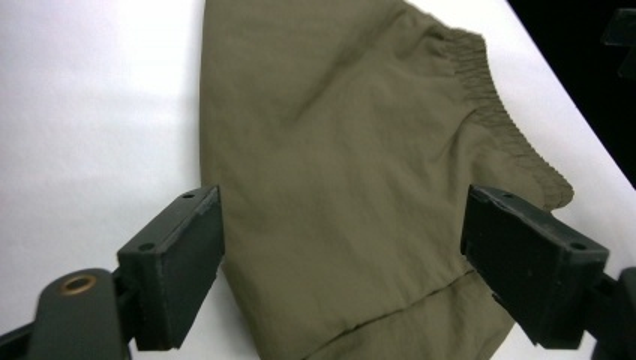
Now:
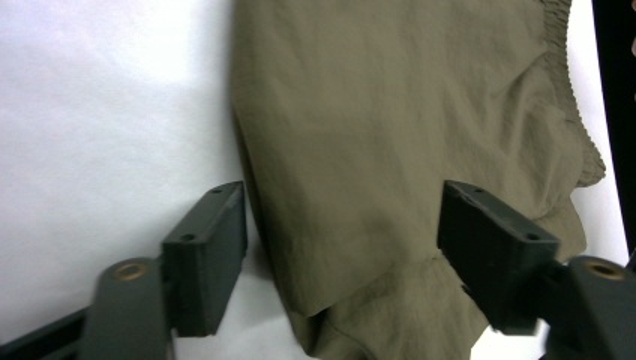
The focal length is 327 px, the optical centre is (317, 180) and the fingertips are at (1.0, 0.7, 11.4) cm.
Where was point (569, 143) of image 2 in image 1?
[517, 178]
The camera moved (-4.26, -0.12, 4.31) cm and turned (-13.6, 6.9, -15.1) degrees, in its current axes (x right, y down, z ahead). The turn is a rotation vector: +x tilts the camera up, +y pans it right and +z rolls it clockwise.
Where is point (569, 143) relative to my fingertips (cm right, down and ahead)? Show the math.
Same point in image 1: (517, 178)
Lens distortion: small
With the camera's turn undone = (517, 178) rotated by (13.6, -6.9, 15.1) degrees = (472, 148)
Shift in x = 472 - 569 = -97 px
Pixels from centre = 472 - 317 = 155 px
Depth = (focal length * move right - pixels from centre * move ahead) / shift = (327 * (-4.26) - 155 * 4.31) / (-97) = (-1393.02 - 668.05) / (-97) = -2061.07 / (-97) = 21.2 cm
Right of the camera: about 16.5 cm
Down from the camera: about -2.4 cm
From the fingertips = (right, down, depth) - fingertips = (16.5, -2.4, 21.2) - (1.0, 0.7, 11.4) = (15.5, -3.1, 9.8) cm
Between the fingers? no
